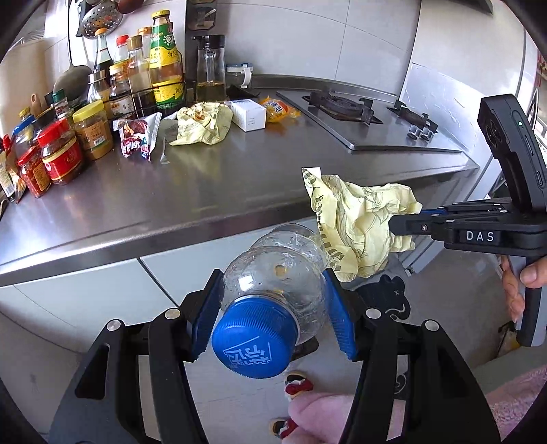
Quick one: the point at column 218, row 345 or the point at column 355, row 73, which is farther out from the camera?
I'd go with the point at column 355, row 73.
How far from the point at column 377, row 102 is the point at column 361, row 258 (centimeters)?
Roughly 88.7 cm.
Guess how far the point at column 146, row 81 is from the lens. Use centimeters.
31.3 cm, roughly.
depth of the point at column 377, row 102
Use centimeters.
Looks like 74.7 cm.
